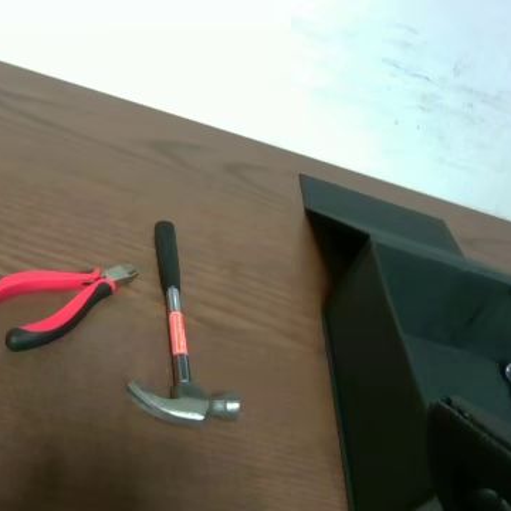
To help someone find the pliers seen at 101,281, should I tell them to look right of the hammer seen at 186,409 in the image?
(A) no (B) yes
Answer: A
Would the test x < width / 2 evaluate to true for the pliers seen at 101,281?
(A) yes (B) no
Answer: A
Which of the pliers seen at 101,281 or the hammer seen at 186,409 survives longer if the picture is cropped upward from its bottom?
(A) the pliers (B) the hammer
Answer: A
